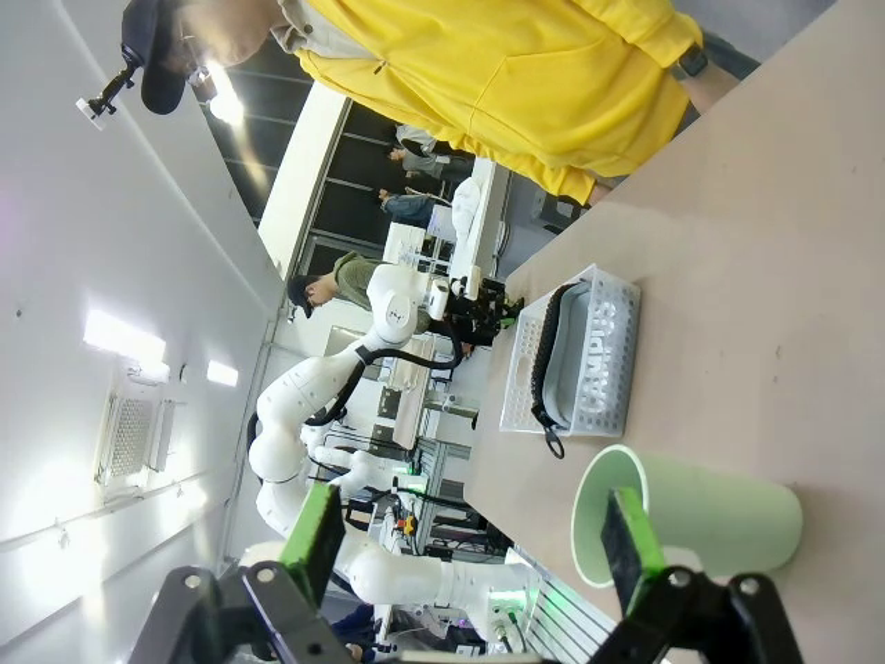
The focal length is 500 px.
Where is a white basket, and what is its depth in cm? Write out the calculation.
Position in the image: (609, 346)
Edge pixels: (558, 437), (580, 272)
Apparent span = sqrt((580 - 558)**2 + (437 - 272)**2) = 166 px
Real span ~ 20.9 cm
Distance from the camera = focal length * real span / apparent span = 500 * 20.9 / 166 = 63.0 cm
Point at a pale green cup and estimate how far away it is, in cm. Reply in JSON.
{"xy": [699, 523], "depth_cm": 25.1}
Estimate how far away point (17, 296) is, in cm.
148.7
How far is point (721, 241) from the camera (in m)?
0.45
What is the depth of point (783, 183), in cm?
36.3
